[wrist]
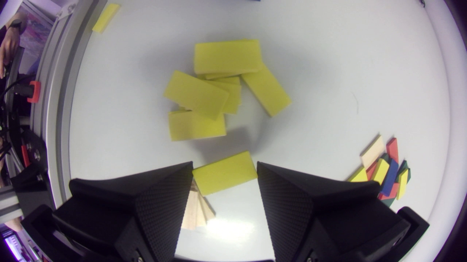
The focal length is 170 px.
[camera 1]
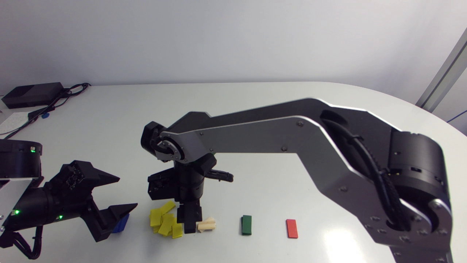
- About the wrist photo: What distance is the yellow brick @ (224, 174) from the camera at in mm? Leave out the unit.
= 130
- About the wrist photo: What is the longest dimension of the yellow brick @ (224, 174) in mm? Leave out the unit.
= 49
